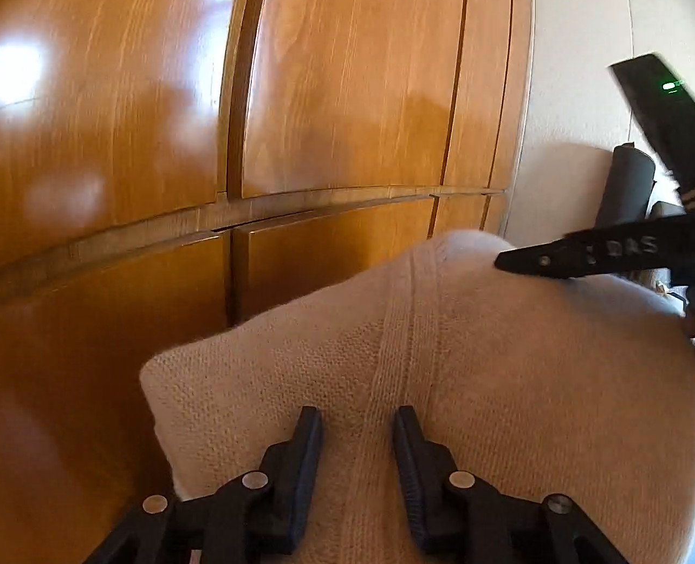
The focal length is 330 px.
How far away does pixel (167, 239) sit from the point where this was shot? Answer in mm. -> 163 millimeters
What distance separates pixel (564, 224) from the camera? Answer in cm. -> 102.7 centimeters
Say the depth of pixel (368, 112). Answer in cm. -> 27.7 centimeters
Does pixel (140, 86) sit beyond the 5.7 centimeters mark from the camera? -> yes
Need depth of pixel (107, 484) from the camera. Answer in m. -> 0.143 meters
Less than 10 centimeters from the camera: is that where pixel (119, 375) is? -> no
